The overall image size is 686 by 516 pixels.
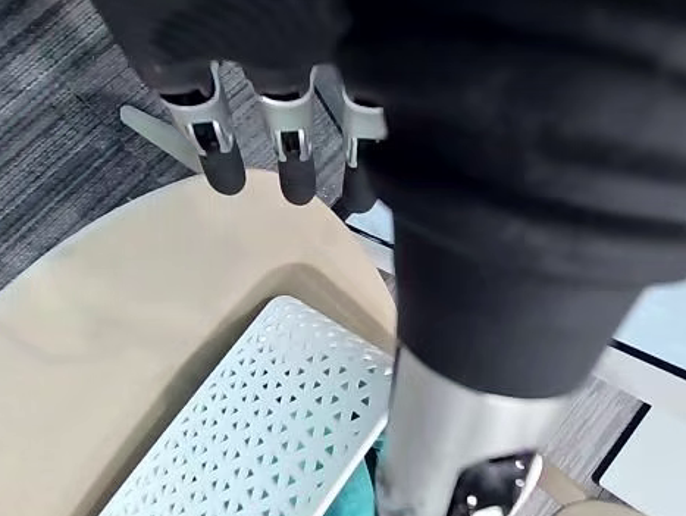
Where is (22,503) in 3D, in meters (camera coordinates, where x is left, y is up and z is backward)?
(0.171, -0.131, -0.233)

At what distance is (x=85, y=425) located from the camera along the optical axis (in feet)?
0.792

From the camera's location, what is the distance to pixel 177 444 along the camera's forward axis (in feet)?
0.791

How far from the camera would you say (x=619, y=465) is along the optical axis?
213.2cm

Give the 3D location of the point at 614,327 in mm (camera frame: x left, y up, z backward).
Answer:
(-43, -11, -68)

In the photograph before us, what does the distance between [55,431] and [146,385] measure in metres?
0.048

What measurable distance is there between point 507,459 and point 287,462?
134 mm

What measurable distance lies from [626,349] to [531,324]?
1.374 feet

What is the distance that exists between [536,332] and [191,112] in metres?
0.104

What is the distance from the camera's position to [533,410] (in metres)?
0.075

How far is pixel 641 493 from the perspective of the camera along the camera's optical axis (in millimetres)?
2027

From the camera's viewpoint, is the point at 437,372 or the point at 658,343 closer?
the point at 437,372

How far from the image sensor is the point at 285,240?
27.6cm

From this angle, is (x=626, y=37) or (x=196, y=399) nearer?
(x=626, y=37)

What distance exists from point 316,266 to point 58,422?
6.60 inches

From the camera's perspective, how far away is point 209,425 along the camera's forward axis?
23.4 cm

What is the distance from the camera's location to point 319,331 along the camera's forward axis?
236 millimetres

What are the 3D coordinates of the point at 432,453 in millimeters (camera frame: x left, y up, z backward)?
(-20, -43, -95)

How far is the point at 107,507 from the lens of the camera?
244mm

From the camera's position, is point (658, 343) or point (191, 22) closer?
point (191, 22)

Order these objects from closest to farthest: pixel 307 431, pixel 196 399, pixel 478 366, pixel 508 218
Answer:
pixel 508 218 < pixel 478 366 < pixel 307 431 < pixel 196 399

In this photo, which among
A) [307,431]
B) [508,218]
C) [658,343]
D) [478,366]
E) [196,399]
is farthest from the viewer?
[658,343]
